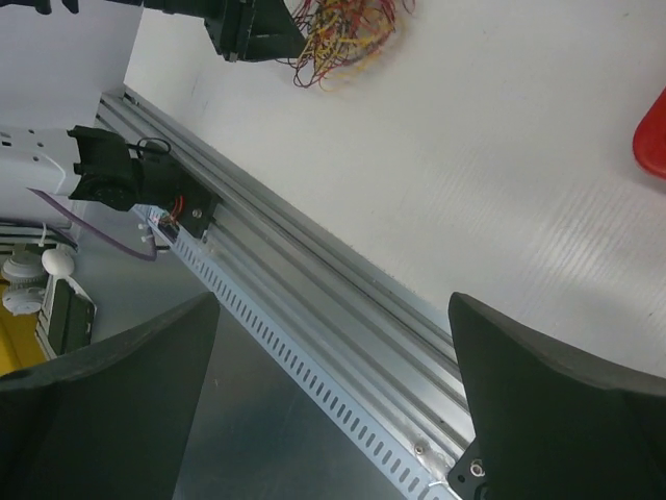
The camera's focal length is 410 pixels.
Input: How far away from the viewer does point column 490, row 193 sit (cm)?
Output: 33.7 cm from the camera.
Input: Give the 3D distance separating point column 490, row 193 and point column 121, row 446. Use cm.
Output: My estimate is 32.2 cm.
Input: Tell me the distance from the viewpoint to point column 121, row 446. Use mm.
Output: 81 mm.
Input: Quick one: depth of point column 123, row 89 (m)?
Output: The depth is 0.757 m.
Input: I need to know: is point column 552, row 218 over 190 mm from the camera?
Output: Yes
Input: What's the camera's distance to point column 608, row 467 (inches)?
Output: The camera is 2.5 in from point column 608, row 467.
